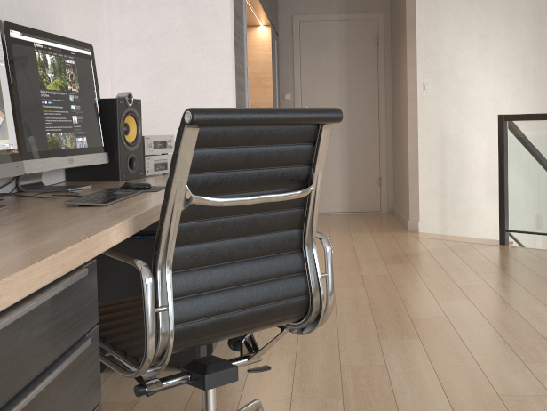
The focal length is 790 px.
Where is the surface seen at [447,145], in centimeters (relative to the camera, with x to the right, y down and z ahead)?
(158, -54, 707)

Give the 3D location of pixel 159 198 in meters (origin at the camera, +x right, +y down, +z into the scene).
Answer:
(-0.33, -0.02, 2.29)

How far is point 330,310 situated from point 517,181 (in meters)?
4.18

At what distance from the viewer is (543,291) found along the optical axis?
4361 mm

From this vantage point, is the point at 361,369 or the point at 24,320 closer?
the point at 24,320

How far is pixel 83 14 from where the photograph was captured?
3466 millimetres

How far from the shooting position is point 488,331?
3571 mm

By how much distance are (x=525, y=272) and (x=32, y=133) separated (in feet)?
11.3

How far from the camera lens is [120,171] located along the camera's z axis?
3.12 meters

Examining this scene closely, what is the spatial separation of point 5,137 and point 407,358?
1810 millimetres

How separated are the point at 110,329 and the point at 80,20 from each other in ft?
6.06

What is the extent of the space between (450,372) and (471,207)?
15.0ft

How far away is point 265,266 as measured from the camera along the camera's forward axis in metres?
1.98

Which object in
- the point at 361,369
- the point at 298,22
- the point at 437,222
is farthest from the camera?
the point at 298,22

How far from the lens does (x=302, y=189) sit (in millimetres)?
2002

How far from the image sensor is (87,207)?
209 centimetres

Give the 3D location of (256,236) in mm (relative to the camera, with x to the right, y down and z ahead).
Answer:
(-42, 75, 1950)

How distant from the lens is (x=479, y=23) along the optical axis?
7.31 m

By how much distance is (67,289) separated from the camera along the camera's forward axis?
137 centimetres

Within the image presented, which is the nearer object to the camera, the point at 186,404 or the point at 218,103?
the point at 186,404

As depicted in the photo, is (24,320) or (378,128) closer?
(24,320)

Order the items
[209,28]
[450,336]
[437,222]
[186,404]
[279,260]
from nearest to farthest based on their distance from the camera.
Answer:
1. [279,260]
2. [186,404]
3. [450,336]
4. [209,28]
5. [437,222]

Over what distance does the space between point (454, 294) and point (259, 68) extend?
3.51 m
